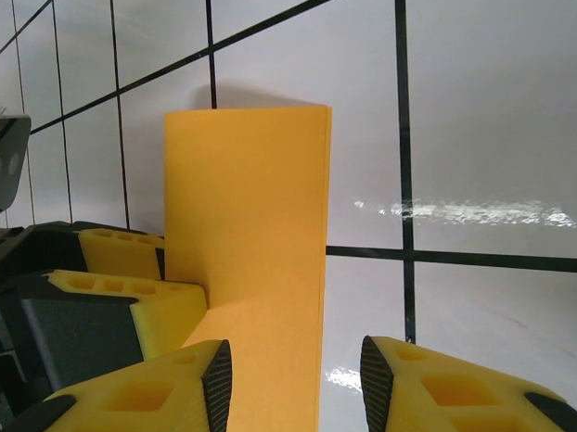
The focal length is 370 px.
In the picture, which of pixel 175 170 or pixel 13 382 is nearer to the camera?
pixel 13 382

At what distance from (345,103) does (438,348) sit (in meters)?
0.10

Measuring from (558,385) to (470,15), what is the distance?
0.11 metres

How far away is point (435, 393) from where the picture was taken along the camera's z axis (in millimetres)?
70

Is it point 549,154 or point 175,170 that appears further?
point 175,170

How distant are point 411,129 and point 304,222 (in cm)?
5.7

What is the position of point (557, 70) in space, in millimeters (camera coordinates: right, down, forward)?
(73, -40, 100)

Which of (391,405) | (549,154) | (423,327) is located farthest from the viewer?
(423,327)

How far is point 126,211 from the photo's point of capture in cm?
25.5

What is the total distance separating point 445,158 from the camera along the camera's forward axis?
12.0cm

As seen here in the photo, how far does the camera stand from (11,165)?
159 mm

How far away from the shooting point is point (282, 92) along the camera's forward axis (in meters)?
0.16

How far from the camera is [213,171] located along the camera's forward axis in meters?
0.17

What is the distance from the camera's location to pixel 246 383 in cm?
17.8

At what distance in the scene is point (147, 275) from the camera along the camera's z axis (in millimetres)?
200

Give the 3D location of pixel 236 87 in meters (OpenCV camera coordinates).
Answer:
(-0.025, -0.062, 0.178)

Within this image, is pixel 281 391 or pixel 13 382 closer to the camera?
pixel 13 382

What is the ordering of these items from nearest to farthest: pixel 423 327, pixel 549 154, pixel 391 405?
pixel 391 405, pixel 549 154, pixel 423 327

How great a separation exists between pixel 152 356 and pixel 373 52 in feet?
0.47

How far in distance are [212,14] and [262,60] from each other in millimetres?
45

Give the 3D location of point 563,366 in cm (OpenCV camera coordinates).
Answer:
(7.9, 4.3, 10.3)

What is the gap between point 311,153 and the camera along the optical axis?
152 mm

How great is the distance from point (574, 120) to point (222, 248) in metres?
0.14
